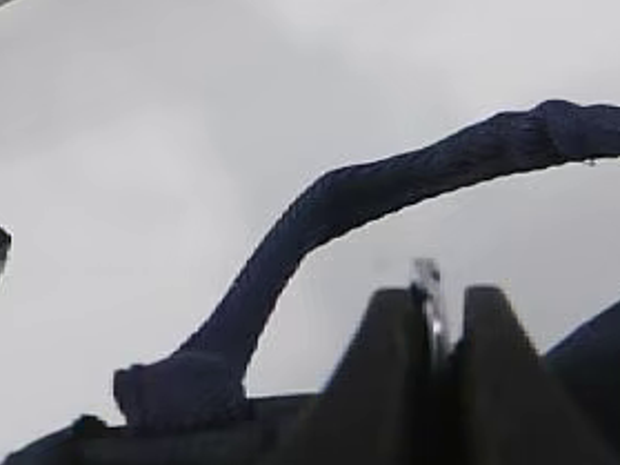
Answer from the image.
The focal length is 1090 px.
Query: How far is the point at (112, 288) to the point at (556, 12) (inches)?
Result: around 9.8 inches
Query: The point at (245, 65) is how far from the point at (183, 41) (inches)?
Result: around 2.3 inches
Query: closer to camera: the point at (156, 90) or the point at (112, 288)?
Result: the point at (112, 288)
Query: distance from camera to the point at (545, 248) (inches)?
Result: around 16.7 inches
Query: What's the range from the camera to the point at (147, 103) (inches)?
Result: around 23.1 inches
Query: How far off is the point at (245, 65) from whoever took this picture (inches)?
Result: around 23.0 inches
Query: How far away does the point at (556, 12) sit from the point where this was shot (inches)?
Result: around 20.7 inches
Query: Tell me the distance from the camera to the point at (183, 41). I need it in inches.
Result: around 24.5 inches
